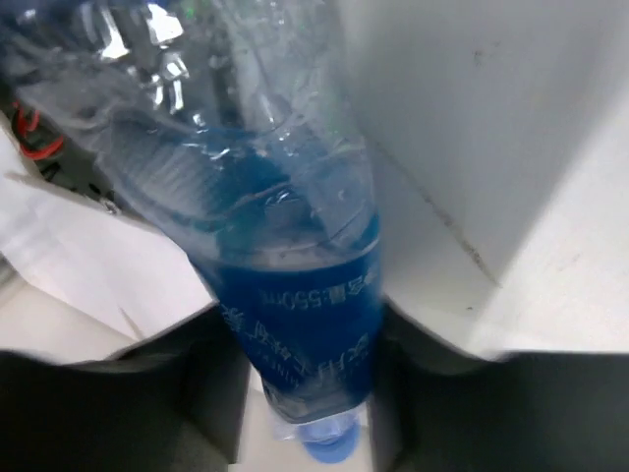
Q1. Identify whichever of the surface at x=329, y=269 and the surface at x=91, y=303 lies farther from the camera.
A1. The surface at x=91, y=303 is deeper.

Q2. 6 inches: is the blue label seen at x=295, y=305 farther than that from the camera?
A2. nope

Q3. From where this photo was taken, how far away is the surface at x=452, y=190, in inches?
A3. 3.9 inches.

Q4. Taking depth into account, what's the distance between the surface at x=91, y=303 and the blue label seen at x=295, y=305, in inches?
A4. approx 12.2 inches

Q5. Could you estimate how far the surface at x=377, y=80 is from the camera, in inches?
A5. It's roughly 3.4 inches from the lens.

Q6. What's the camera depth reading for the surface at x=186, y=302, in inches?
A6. Around 8.9 inches.

